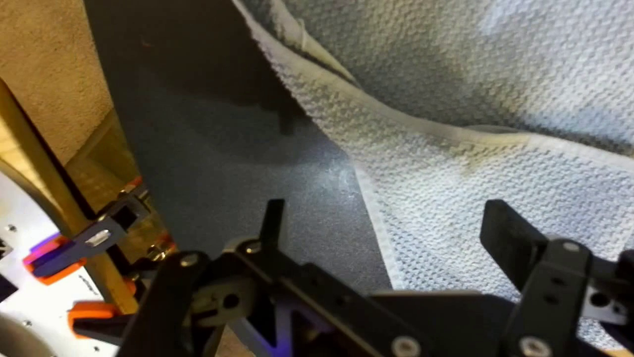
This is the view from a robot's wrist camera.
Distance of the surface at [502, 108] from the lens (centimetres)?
about 19.3 cm
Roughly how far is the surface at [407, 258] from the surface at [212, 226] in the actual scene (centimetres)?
about 12.9 cm
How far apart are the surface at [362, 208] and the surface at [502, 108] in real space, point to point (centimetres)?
about 9.7 cm
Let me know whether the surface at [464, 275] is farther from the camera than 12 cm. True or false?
true
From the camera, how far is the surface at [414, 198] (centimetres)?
about 21.3 cm
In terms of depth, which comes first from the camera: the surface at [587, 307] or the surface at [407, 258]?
the surface at [587, 307]
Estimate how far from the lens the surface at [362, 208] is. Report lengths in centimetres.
about 23.0 cm
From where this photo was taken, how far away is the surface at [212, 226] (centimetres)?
about 23.9 cm
